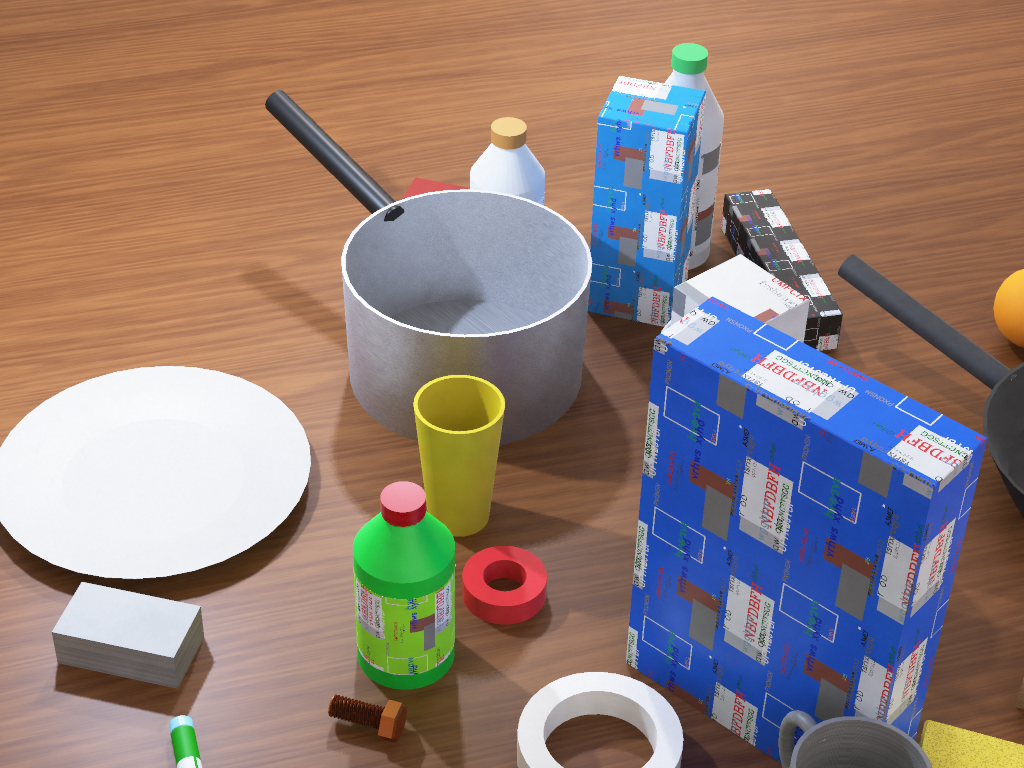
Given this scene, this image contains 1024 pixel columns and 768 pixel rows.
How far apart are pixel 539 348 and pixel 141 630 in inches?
14.79

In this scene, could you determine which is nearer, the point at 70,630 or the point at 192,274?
the point at 70,630

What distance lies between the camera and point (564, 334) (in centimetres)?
150.0

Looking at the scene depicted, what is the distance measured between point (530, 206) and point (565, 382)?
159 millimetres

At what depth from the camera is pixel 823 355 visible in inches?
45.66

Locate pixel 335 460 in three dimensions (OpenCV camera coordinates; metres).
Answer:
(-0.139, 0.060, 1.514)

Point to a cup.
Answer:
(459, 453)

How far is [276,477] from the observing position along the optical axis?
4.856 feet

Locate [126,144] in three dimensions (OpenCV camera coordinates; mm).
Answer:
(-374, -232, 1859)

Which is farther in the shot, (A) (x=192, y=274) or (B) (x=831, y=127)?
(B) (x=831, y=127)

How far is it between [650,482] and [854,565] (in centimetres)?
15.5

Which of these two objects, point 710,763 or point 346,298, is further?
point 346,298

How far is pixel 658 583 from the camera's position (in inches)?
50.63

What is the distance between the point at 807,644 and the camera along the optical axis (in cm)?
121.1

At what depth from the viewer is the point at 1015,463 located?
152.4cm

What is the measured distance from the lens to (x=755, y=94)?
1.958 meters

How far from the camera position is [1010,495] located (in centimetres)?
149.8

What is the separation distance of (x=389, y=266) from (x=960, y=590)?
54.1cm
